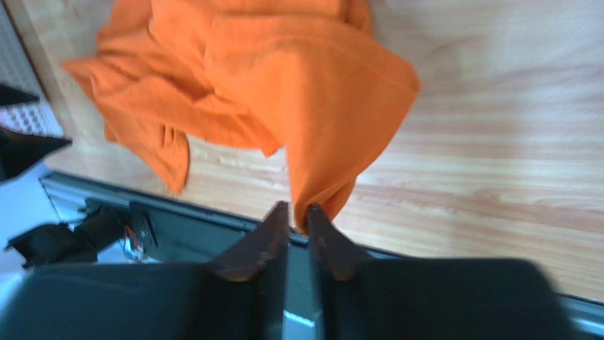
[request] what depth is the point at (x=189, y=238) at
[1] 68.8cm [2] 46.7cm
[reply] [2] 46.7cm
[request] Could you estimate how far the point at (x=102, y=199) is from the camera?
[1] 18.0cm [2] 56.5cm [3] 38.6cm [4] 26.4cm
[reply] [2] 56.5cm
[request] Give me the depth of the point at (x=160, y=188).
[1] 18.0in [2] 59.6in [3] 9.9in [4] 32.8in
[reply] [1] 18.0in
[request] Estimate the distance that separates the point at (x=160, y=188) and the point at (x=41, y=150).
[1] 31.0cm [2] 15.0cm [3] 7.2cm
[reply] [2] 15.0cm
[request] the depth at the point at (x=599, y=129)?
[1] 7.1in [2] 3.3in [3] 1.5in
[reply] [1] 7.1in
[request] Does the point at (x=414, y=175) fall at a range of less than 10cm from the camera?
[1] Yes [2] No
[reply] [2] No
